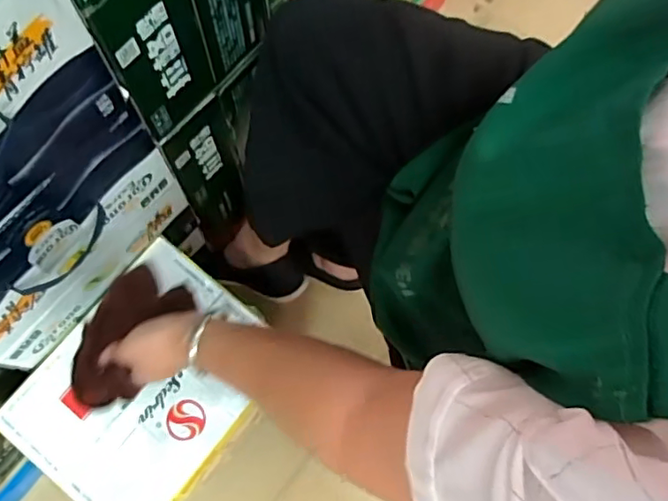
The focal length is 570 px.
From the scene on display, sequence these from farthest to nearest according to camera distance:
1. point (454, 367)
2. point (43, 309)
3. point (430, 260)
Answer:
point (43, 309)
point (430, 260)
point (454, 367)

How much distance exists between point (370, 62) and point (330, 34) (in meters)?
0.043

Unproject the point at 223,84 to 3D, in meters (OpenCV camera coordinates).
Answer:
(-0.119, -0.180, 0.617)

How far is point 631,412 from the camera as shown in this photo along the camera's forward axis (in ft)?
0.488

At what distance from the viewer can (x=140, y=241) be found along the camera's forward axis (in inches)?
26.81

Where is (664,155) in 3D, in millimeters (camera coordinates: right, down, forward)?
(99, -29, 177)

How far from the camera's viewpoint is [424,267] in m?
0.406

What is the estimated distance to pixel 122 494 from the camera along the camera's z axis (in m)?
0.624

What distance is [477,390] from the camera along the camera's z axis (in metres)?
0.224

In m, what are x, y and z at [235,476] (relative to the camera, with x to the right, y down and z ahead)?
(-0.171, 0.392, 0.988)

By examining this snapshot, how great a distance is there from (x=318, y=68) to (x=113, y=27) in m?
0.179

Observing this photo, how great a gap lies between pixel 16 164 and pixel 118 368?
0.206 meters

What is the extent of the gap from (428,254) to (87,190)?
314 mm

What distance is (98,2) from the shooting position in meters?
0.390

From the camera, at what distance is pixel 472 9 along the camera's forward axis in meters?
1.308

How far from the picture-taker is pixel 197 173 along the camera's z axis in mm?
719

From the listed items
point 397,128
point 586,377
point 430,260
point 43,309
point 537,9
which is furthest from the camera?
point 537,9

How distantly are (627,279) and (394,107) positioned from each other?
378 millimetres

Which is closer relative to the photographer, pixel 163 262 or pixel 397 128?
pixel 397 128

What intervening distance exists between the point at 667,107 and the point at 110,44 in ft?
1.265

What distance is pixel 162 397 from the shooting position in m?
0.657

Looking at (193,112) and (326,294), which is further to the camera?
(326,294)

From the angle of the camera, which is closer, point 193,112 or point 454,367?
point 454,367
